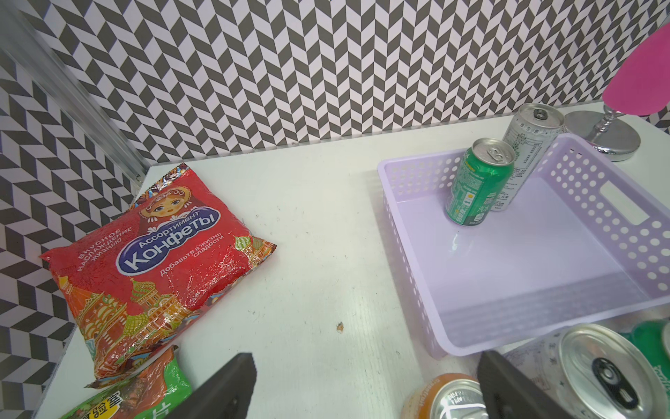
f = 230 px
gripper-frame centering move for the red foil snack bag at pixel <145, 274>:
0.271 meters left, 0.100 meters down
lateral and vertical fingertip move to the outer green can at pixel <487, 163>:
0.165 meters right, 0.020 meters up
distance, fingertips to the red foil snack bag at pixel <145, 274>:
0.340 meters
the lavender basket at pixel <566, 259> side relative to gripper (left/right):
right
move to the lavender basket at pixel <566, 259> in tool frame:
0.310 meters right, 0.110 meters down, 0.226 meters forward
